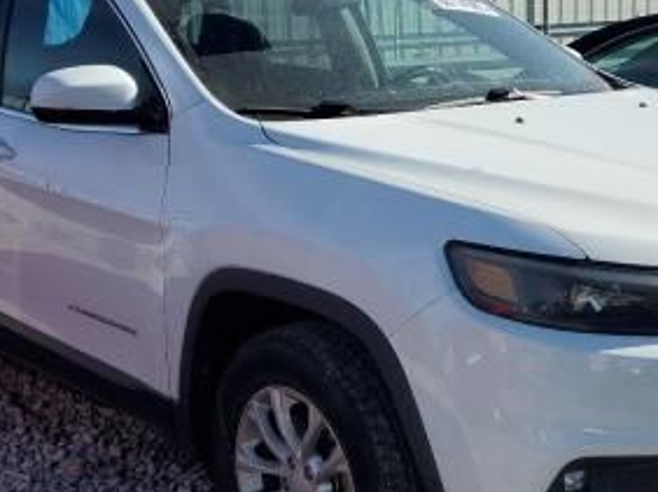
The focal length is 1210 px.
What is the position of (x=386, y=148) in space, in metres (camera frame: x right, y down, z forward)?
(0.14, -0.24, 3.01)

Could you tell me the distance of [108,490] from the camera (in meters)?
4.05

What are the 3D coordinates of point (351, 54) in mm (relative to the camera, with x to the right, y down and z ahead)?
(71, -596, 3766)

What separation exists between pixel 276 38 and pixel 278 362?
3.89 ft

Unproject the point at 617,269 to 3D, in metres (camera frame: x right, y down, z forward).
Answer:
(0.60, 0.05, 2.49)

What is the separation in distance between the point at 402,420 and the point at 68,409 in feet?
8.09

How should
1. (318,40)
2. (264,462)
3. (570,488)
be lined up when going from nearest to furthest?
(570,488) → (264,462) → (318,40)

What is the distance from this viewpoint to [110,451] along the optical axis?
4.40 metres

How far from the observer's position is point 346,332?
113 inches

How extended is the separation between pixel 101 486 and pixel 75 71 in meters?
1.47

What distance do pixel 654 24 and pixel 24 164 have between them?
446cm

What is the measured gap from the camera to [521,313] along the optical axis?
2497 mm

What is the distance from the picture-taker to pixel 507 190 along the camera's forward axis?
2.72m

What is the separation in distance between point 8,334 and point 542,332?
2.32 m

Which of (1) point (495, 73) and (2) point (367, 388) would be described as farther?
(1) point (495, 73)

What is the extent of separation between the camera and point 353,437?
9.11 ft

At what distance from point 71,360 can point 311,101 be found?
1161mm

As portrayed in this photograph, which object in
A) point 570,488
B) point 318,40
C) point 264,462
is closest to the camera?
point 570,488

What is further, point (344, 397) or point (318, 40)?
point (318, 40)

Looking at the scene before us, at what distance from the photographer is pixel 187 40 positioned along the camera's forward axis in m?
3.57

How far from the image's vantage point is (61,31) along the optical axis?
396 cm

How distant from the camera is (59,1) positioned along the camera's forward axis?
400cm
